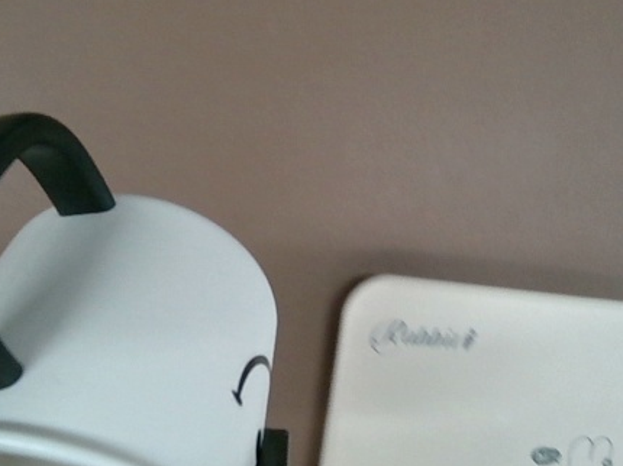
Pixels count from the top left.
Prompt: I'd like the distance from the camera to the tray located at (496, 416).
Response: about 46.1 cm

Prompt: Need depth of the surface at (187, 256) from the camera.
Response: about 14.3 cm

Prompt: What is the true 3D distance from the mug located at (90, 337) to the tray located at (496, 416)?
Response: about 42.1 cm

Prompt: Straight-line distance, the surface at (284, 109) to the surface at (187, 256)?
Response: about 28.3 cm

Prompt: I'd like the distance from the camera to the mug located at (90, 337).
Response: about 11.3 cm

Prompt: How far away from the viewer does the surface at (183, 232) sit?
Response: about 14.9 cm

